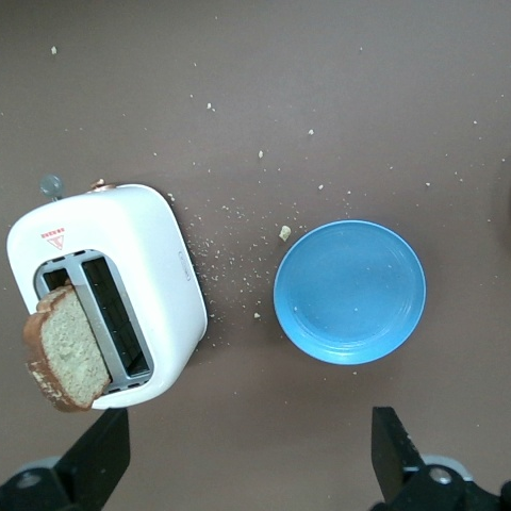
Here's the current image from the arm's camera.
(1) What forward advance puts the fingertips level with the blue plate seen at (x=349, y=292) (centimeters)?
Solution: 39.2 centimeters
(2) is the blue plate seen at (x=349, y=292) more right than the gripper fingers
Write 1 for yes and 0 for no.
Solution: 1
